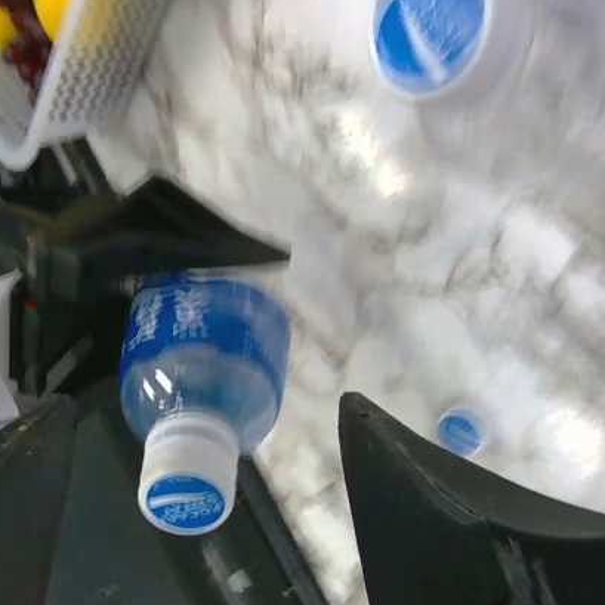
Which side border of the image, right or left, has less space between it and the cap at [191, 447]?

left

If something struck the cap at [191, 447] on its right as seen in the photo, would the cap at [191, 447] move toward the edge or the middle of the frame?

the edge

